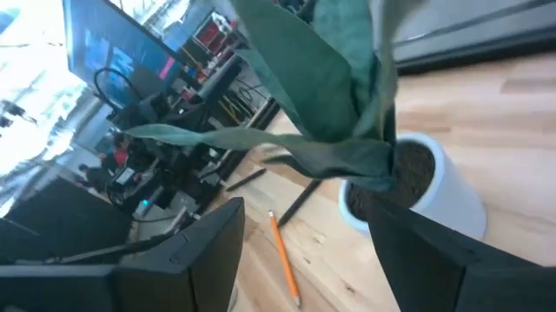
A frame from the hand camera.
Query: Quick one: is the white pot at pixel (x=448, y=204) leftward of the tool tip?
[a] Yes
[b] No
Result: [b] No
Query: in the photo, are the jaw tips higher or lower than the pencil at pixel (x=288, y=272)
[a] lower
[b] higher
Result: [b] higher
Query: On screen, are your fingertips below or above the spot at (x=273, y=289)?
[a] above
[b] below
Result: [a] above
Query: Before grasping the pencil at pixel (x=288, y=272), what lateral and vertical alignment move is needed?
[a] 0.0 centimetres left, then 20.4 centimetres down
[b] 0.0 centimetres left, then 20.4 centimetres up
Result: [a] 0.0 centimetres left, then 20.4 centimetres down
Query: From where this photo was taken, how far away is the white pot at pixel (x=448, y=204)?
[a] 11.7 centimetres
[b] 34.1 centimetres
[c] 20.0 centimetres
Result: [c] 20.0 centimetres
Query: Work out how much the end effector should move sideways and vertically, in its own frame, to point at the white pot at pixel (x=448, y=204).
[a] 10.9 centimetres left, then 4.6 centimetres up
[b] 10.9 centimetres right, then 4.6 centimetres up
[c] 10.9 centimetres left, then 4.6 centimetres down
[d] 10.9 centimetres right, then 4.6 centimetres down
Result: [d] 10.9 centimetres right, then 4.6 centimetres down
